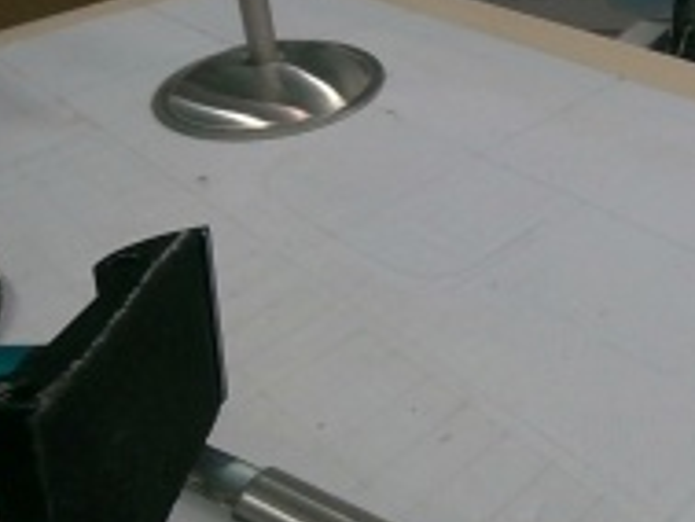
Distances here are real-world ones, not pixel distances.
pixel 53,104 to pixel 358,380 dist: 345mm
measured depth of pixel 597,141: 419mm
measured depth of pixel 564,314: 309mm
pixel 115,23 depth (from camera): 667mm
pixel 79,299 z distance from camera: 363mm
